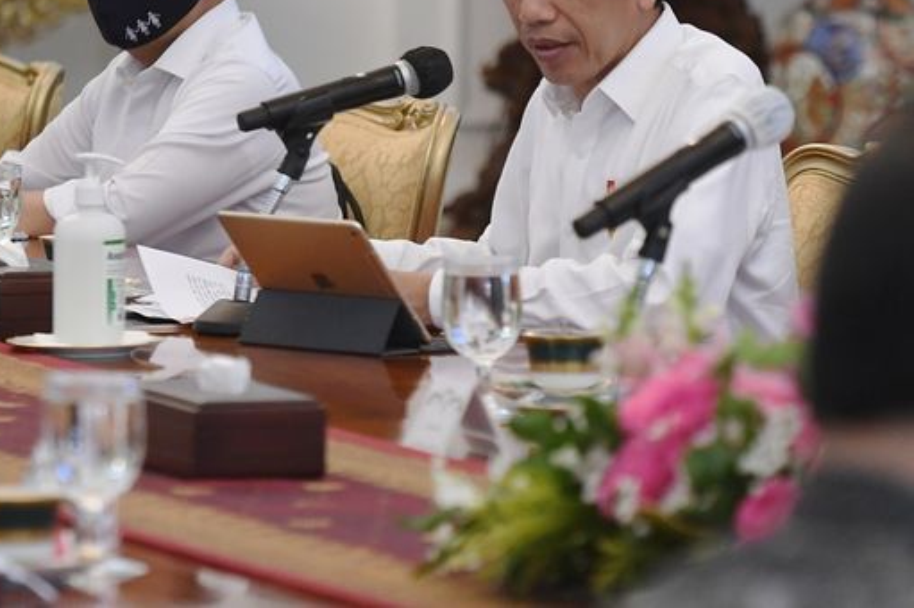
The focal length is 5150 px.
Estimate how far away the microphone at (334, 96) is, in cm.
615.2
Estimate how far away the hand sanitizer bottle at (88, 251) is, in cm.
603.5
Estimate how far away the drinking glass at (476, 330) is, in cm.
498.8
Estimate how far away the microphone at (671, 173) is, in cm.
471.1
